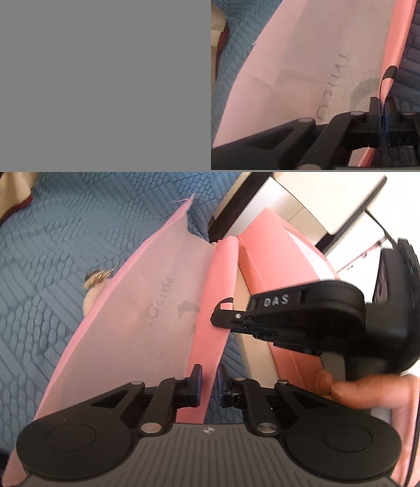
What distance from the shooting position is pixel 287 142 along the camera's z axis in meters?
0.080

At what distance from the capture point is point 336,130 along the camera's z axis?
8.3 cm

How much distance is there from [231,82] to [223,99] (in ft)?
0.099

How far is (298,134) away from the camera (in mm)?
84

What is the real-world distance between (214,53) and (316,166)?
39.3 cm

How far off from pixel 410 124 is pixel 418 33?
131mm

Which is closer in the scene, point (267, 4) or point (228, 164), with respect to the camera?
point (228, 164)

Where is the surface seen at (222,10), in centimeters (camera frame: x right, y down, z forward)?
(-18.8, -13.3, 41.8)

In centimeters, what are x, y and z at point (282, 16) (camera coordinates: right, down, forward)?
(-2.5, -4.7, 16.1)

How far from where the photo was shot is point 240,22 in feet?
1.342

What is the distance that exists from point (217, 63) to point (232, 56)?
4.7 centimetres

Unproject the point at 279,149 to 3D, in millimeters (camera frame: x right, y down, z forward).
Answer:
(-13, 21, 74)

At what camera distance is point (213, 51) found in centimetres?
39.9

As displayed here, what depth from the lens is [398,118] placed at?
0.098 m

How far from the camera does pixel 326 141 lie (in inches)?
3.03

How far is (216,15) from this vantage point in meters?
0.420

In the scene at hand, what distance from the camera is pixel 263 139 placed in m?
0.082

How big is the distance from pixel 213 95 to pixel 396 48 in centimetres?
34.8

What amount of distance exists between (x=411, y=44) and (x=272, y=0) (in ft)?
0.837
